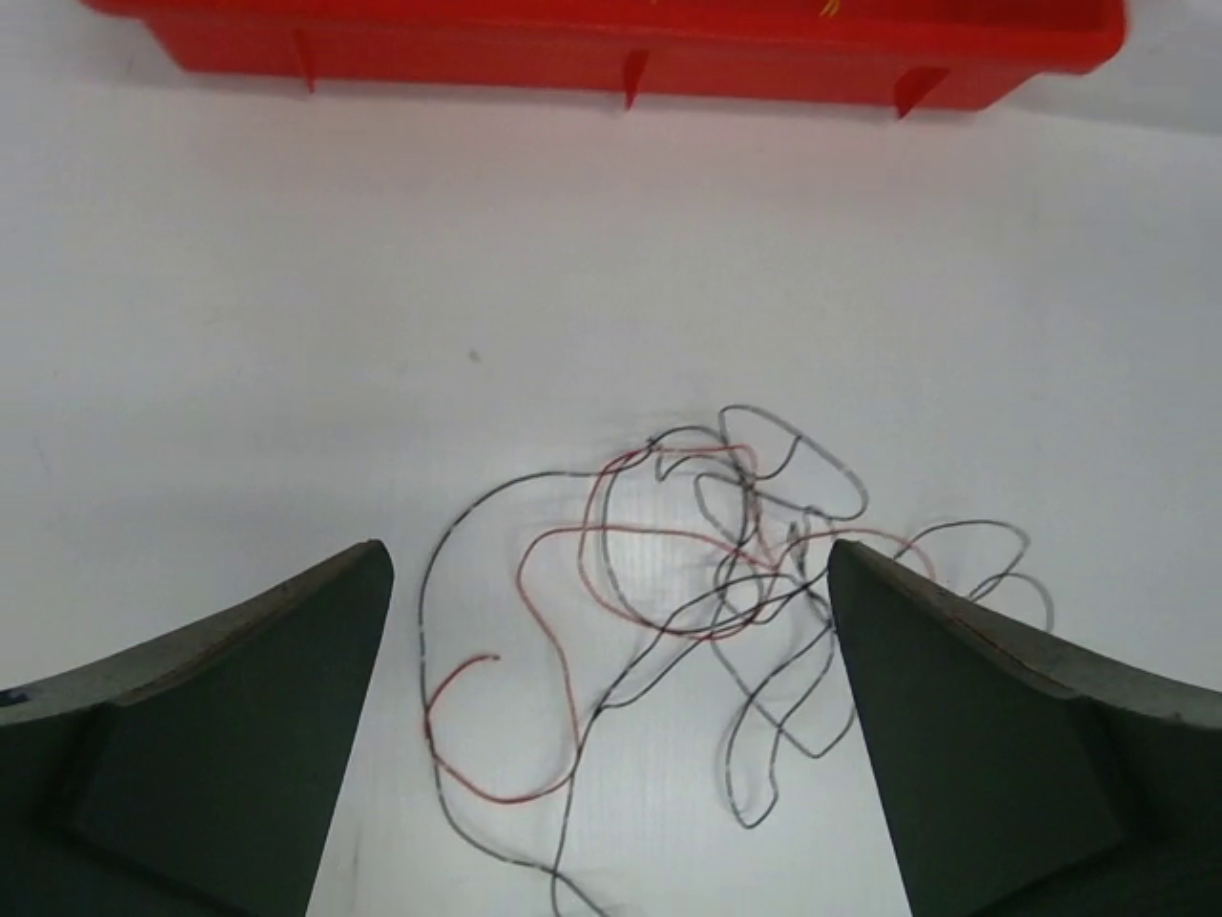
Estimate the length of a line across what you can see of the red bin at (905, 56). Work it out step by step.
Real size ≈ 41.3 cm
Opposite edges: (174, 57), (1108, 57)
Apparent size = 1108 - 174 = 934 px
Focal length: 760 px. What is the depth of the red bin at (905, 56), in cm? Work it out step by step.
Depth = focal length · real size / apparent size = 760 · 41.3 / 934 = 33.6 cm
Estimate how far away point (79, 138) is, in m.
0.332
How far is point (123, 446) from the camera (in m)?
0.327
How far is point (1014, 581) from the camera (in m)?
0.389
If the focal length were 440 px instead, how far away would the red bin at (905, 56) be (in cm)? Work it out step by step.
Depth = focal length · real size / apparent size = 440 · 41.3 / 934 = 19.5 cm
